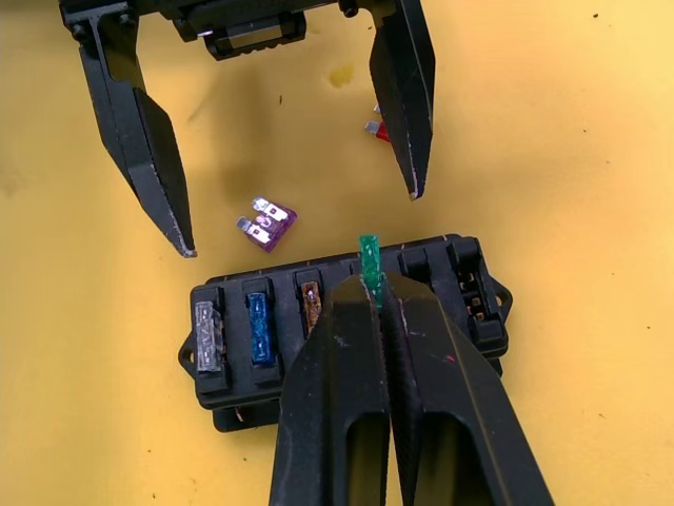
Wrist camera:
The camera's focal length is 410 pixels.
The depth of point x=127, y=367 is 142 millimetres.
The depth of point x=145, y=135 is 117 millimetres.
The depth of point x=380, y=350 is 68 millimetres.
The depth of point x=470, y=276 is 123 millimetres.
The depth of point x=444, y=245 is 125 millimetres.
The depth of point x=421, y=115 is 124 millimetres.
